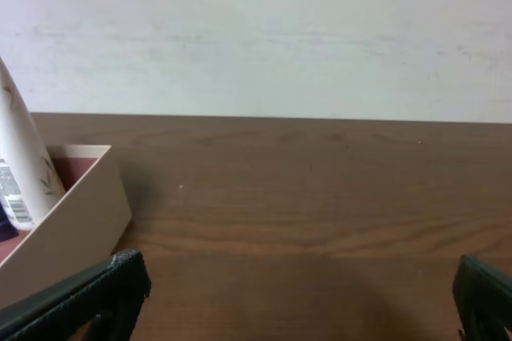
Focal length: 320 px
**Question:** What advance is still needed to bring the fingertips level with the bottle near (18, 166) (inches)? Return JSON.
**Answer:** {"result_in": 6.7}

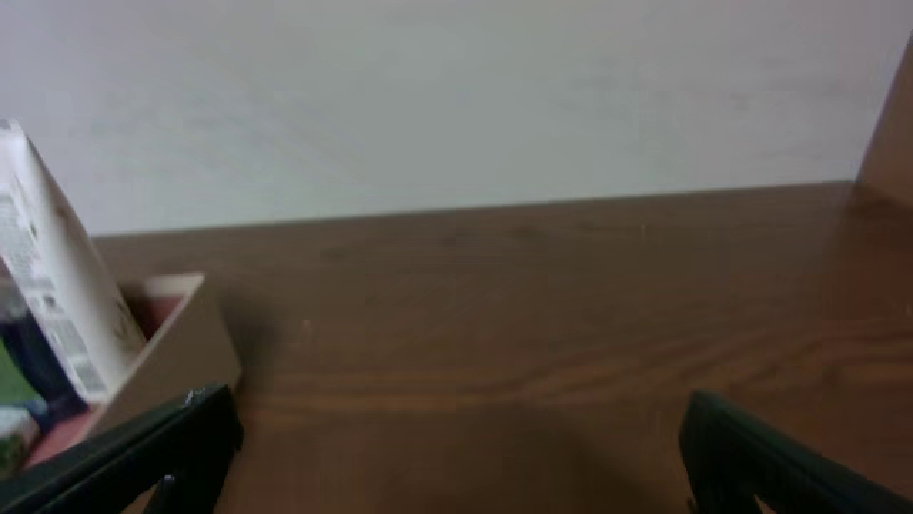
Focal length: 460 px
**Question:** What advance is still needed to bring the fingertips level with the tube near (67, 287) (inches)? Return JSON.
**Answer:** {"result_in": 6.6}

